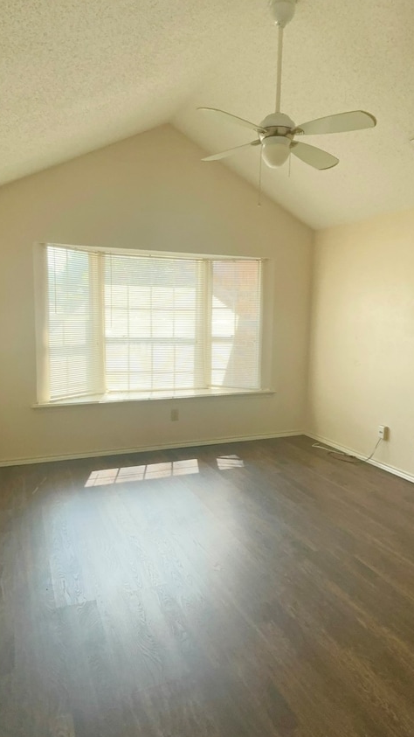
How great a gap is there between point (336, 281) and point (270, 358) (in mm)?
1096

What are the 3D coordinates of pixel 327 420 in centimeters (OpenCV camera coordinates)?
(134, 57, 486)

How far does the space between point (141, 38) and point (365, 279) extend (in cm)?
296

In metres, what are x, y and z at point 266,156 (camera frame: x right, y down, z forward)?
(0.30, -1.08, 2.22)

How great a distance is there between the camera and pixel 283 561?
8.33ft

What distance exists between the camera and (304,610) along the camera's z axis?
2.12m

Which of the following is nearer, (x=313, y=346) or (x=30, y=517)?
(x=30, y=517)

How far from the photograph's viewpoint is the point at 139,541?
9.01ft

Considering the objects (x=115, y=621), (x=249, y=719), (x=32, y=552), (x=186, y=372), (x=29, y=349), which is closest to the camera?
(x=249, y=719)

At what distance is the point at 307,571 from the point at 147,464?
202 cm

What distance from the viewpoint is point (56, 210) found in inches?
153

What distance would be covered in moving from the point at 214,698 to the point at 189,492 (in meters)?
1.90

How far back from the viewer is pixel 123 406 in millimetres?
4333

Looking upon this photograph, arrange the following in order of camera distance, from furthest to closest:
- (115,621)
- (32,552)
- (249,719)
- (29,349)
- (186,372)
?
(186,372) > (29,349) > (32,552) > (115,621) > (249,719)

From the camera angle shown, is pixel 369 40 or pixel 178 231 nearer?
pixel 369 40

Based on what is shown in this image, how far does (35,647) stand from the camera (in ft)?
6.09

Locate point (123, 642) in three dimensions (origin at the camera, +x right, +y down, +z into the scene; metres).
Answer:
(-0.37, 1.20, 1.90)

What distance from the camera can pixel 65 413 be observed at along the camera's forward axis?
13.5 ft

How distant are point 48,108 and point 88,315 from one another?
2.04 m

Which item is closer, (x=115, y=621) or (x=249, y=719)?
(x=249, y=719)

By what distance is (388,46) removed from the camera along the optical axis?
2376mm

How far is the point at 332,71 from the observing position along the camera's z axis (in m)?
2.69

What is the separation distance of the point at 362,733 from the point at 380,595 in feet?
2.71
